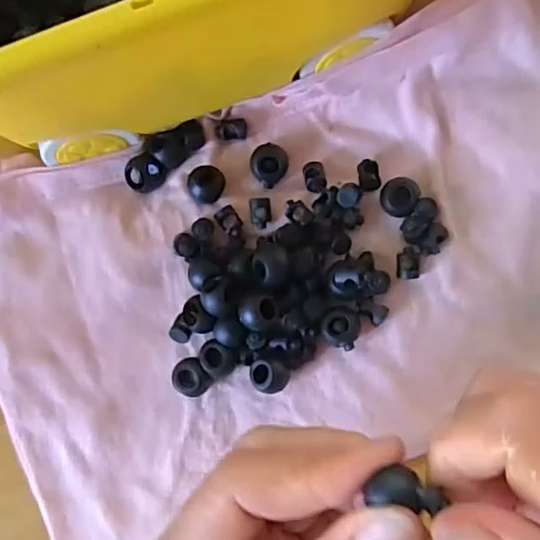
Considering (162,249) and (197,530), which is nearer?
(197,530)

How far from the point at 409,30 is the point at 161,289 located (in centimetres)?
14.1

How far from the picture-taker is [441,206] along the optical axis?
0.238m

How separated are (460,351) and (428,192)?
6.4cm

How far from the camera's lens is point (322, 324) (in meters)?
0.231

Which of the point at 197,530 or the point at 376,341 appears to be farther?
the point at 376,341

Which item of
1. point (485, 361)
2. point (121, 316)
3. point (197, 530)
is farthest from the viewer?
point (121, 316)

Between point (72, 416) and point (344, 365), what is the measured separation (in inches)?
4.50

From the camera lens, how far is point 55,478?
249mm

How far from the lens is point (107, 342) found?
9.95 inches

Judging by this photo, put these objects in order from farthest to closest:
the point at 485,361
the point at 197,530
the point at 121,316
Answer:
the point at 121,316, the point at 485,361, the point at 197,530

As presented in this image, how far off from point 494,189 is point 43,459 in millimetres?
214

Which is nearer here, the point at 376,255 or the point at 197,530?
the point at 197,530

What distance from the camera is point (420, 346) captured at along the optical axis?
234 millimetres

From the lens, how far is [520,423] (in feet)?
0.448

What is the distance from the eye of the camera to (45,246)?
10.30 inches

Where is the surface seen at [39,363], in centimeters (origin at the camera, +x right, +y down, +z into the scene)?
(-9.7, 3.9, 25.2)

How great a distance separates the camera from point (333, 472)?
155 mm

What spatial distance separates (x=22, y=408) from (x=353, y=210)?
0.160 m

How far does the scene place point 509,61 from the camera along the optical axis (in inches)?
9.30

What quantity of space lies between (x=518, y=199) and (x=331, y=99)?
0.084m

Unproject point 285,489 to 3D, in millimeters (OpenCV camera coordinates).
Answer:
(4, 57, 155)

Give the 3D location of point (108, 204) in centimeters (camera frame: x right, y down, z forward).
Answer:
(-6.9, -2.8, 25.6)
